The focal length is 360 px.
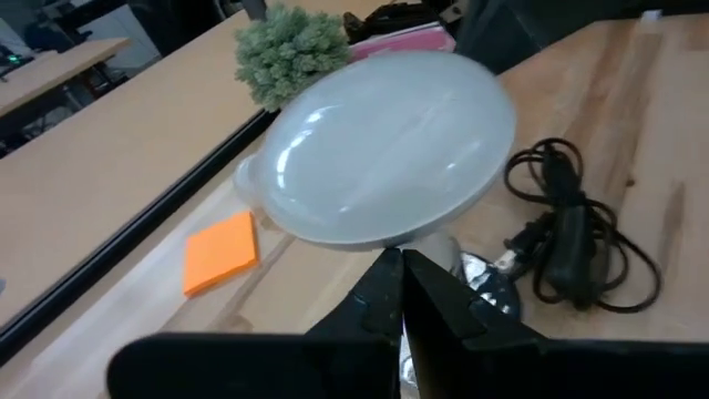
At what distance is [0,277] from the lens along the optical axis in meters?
0.474

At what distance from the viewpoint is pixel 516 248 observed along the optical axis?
247 mm

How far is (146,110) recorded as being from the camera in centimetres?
79.0

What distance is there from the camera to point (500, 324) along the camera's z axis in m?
0.061

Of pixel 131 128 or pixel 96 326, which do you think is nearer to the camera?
pixel 96 326

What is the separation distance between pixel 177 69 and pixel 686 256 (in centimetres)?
107.9

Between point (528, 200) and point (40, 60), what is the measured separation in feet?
10.140

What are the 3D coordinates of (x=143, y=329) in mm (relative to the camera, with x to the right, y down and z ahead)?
(-195, 115, 323)

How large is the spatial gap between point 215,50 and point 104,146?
421 millimetres

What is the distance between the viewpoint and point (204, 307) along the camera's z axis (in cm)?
32.0

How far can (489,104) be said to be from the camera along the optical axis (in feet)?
0.382

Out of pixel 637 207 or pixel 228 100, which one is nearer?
pixel 637 207

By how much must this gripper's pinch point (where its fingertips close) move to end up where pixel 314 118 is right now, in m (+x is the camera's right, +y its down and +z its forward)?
(-0.026, -0.051, 0.025)

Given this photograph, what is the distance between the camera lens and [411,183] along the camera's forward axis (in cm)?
11.0

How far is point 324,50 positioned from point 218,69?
53.2cm

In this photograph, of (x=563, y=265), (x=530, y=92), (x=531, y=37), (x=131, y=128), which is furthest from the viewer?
(x=131, y=128)

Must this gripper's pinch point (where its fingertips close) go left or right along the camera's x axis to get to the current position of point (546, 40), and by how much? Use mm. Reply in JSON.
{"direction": "right", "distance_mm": 69}

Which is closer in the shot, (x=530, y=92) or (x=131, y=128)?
(x=530, y=92)

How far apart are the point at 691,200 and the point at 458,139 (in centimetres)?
24.4

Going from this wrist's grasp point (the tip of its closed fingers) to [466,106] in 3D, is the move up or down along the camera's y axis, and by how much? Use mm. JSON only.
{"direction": "up", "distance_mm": 51}

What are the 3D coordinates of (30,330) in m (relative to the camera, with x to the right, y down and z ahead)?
(-0.331, 0.129, 0.359)

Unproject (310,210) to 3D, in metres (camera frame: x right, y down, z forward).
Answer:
(-0.015, 0.002, 0.115)

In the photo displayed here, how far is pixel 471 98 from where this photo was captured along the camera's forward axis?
119 mm

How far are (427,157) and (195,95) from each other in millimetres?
764

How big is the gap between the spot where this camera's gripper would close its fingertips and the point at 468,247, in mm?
186

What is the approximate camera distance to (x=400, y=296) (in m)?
0.077

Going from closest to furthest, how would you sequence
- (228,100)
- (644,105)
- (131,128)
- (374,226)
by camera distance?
(374,226), (644,105), (228,100), (131,128)
